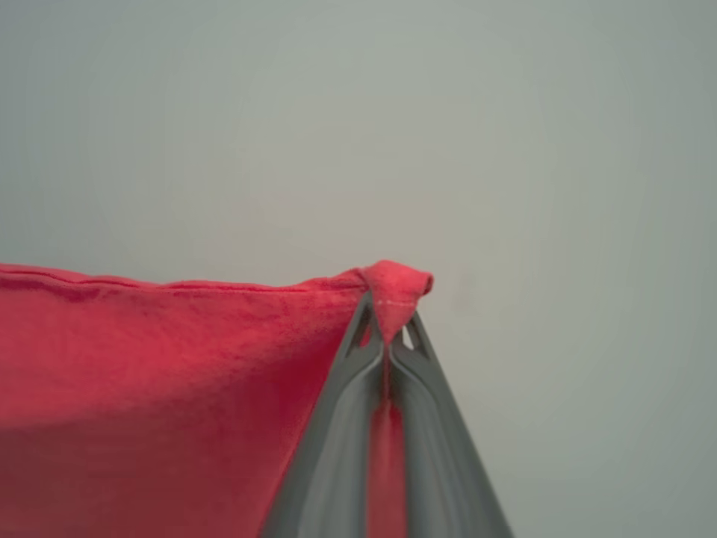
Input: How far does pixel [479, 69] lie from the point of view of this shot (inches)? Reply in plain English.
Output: About 14.5 inches.
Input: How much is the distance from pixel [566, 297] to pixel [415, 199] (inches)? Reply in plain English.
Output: About 7.4 inches, straight-line.
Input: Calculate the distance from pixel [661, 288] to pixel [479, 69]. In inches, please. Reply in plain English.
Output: Just about 11.2 inches.
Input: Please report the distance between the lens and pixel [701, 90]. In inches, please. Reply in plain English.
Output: It's about 12.9 inches away.
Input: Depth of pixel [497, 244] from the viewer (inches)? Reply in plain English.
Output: 15.1 inches, roughly.
